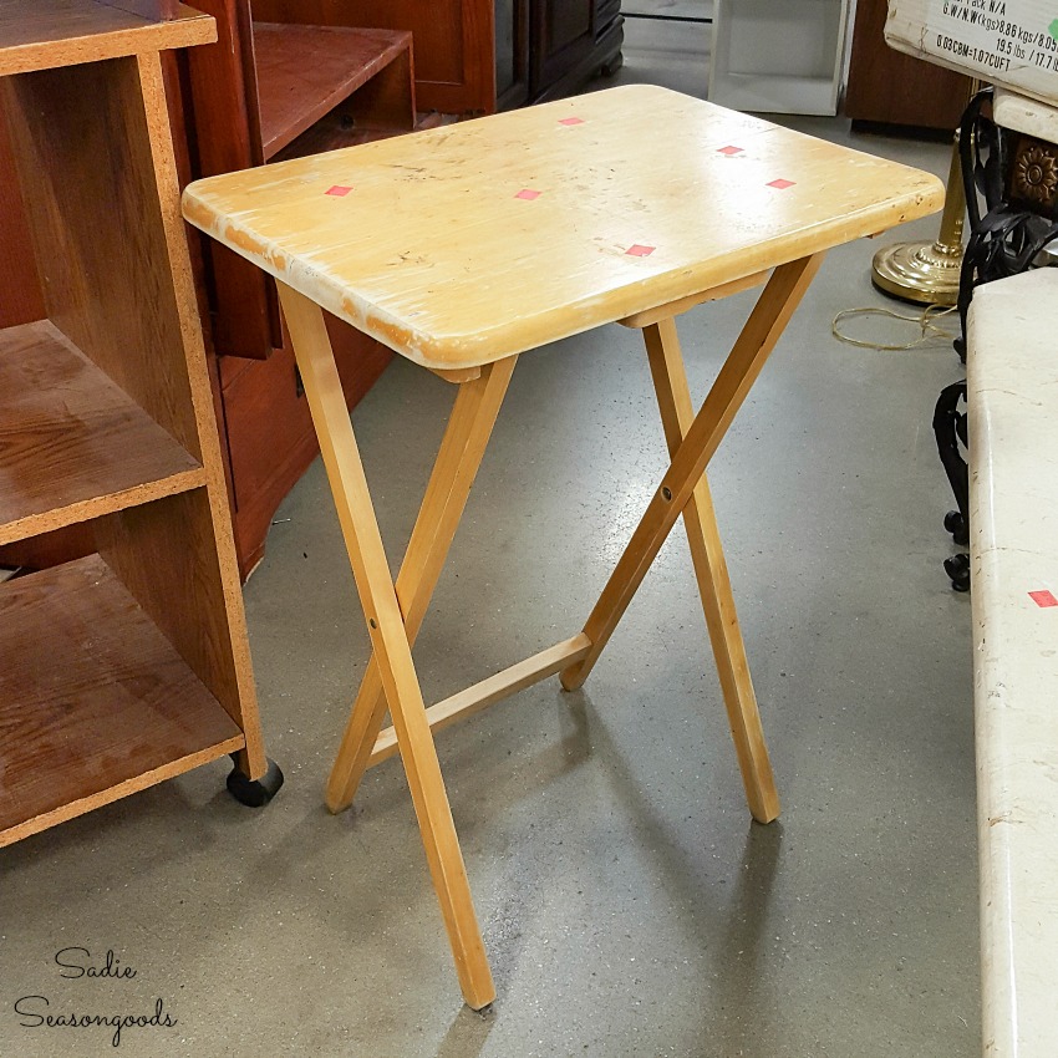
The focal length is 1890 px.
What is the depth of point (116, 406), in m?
1.85
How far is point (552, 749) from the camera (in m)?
2.12
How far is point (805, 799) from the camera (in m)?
2.05
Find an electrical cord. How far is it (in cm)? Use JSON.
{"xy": [917, 320], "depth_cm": 317.0}
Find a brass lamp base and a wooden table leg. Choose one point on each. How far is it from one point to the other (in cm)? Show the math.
Brass lamp base: at (927, 258), depth ≈ 326.6 cm
Wooden table leg: at (388, 641), depth ≈ 169.0 cm
Difference across the image ≈ 99.2 cm
Depth difference = 326.6 − 169.0 = 157.6 cm
Total distance = √(difference across the image² + depth difference²) = √(99.2² + 157.6²) = 186.2 cm
